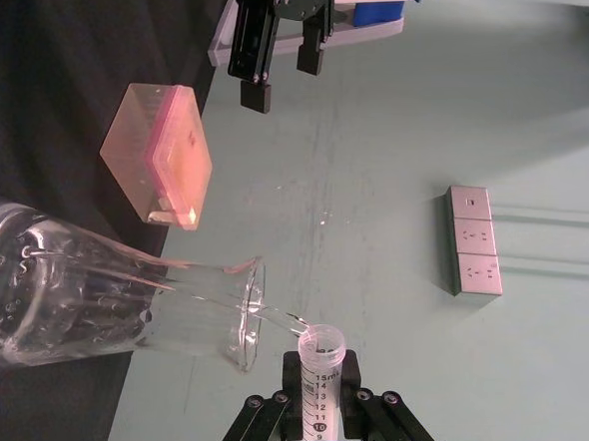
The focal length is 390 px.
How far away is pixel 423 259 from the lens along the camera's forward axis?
835 millimetres

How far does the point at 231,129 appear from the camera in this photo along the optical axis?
3.220 ft

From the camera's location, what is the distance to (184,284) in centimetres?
13.9

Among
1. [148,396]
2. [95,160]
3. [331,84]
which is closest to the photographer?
[95,160]

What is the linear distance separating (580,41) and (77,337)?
1496mm

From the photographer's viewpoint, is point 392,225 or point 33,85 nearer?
point 33,85

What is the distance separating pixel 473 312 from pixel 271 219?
0.464 metres

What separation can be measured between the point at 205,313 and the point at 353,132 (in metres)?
0.905

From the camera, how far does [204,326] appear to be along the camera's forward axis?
13.3cm

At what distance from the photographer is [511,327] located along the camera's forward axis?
772 millimetres

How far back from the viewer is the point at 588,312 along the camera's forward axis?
2.588 ft

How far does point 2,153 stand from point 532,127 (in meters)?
1.131

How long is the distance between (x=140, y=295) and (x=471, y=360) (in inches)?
29.91

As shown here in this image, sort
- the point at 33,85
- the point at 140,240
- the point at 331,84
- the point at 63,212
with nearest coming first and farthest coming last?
the point at 33,85 → the point at 63,212 → the point at 140,240 → the point at 331,84

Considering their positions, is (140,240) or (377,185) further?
(377,185)

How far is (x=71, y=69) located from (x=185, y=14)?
23.1 cm

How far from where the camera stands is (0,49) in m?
0.203

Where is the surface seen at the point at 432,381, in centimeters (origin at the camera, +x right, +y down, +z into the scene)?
(25.8, 30.1, 72.1)

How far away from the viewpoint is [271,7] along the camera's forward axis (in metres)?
0.208

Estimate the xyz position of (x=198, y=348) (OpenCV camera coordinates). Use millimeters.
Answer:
(-34, 45, 137)

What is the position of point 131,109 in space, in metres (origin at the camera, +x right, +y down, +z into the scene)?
(-0.134, -0.091, 0.325)

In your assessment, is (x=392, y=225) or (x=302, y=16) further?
(x=392, y=225)

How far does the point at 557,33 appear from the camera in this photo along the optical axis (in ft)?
3.842
